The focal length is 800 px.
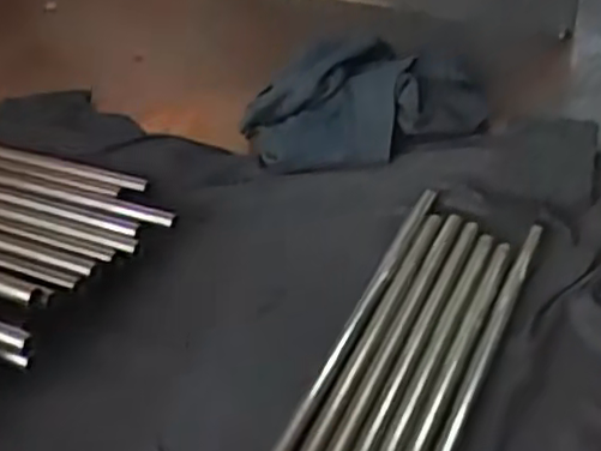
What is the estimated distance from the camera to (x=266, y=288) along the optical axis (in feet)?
1.90

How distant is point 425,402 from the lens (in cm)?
49.1

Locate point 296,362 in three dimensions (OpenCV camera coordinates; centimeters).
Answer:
(-0.2, 9.3, 54.3)

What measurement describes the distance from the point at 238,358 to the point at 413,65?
0.30m

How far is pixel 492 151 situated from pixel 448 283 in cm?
15.2

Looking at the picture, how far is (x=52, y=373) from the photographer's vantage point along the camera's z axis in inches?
20.26

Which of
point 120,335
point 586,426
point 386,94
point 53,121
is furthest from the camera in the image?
point 53,121

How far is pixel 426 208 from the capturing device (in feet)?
2.02

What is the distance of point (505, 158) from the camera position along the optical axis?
25.29 inches

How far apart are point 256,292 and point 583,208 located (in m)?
0.25

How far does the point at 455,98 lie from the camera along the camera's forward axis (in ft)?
2.21

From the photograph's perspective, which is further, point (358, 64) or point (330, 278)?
point (358, 64)

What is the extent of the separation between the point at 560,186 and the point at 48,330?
1.260 feet

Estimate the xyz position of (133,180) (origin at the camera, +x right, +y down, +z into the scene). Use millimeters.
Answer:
(-138, -37, 669)

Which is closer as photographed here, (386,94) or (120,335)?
(120,335)

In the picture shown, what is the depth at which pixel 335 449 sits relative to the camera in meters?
0.48

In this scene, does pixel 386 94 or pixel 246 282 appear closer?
pixel 246 282

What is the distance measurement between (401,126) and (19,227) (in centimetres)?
30.6

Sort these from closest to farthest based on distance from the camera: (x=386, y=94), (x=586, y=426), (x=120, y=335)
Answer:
(x=586, y=426)
(x=120, y=335)
(x=386, y=94)

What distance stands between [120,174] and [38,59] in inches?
9.38

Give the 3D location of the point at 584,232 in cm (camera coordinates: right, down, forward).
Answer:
(20.7, 0.5, 57.9)

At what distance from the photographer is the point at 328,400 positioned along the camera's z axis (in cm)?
49.8

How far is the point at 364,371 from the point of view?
51.1cm
